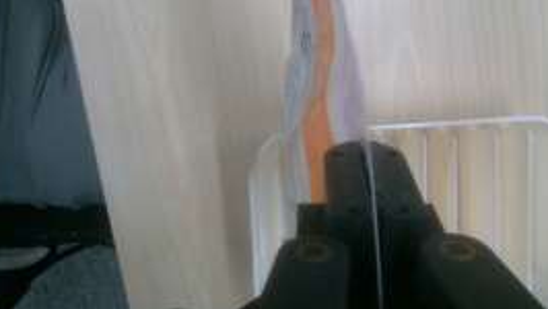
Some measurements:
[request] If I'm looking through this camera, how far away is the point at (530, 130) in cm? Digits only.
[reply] 31.9
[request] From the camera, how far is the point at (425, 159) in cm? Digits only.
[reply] 34.9
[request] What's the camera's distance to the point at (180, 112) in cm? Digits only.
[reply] 36.0
